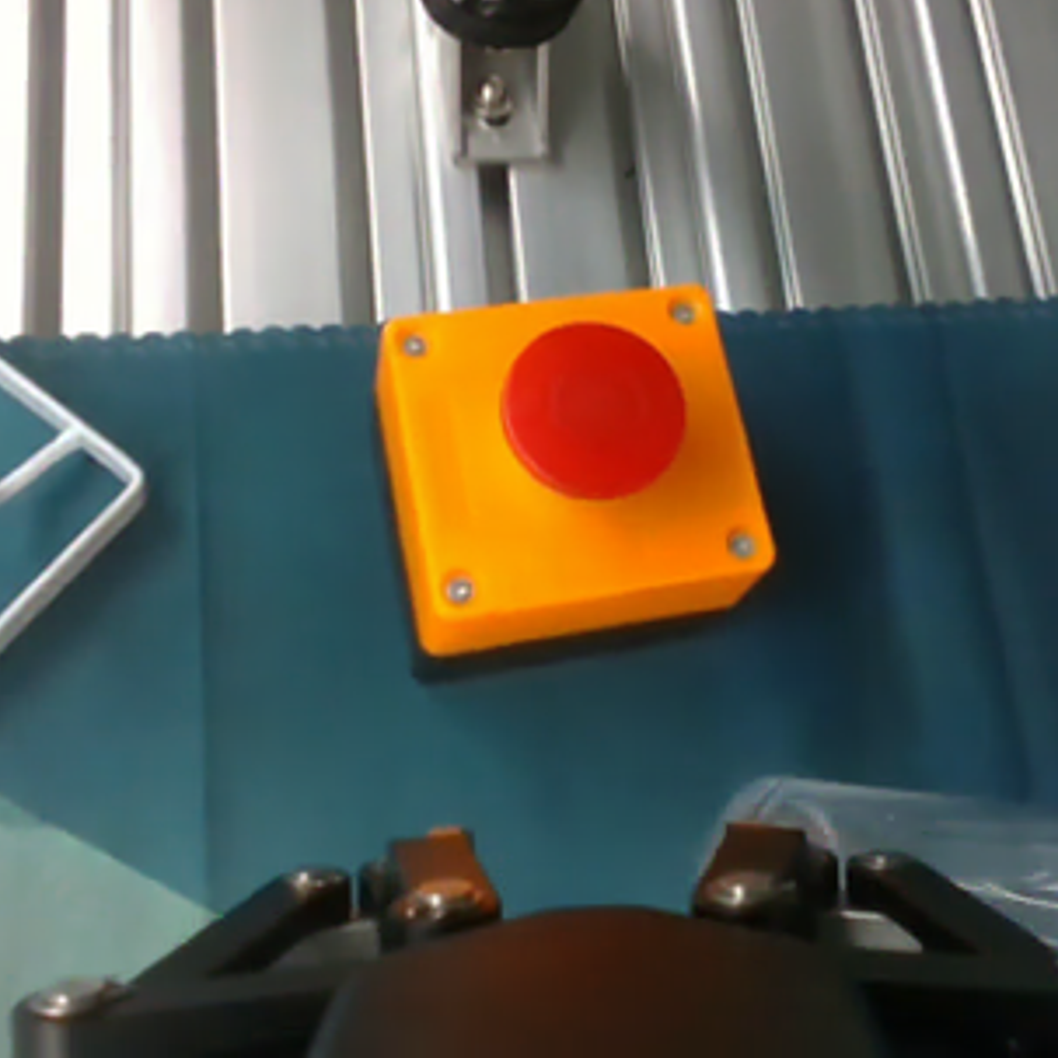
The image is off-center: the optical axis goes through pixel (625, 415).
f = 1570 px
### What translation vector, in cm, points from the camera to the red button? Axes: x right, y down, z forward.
(-0.6, -0.2, 33.1)

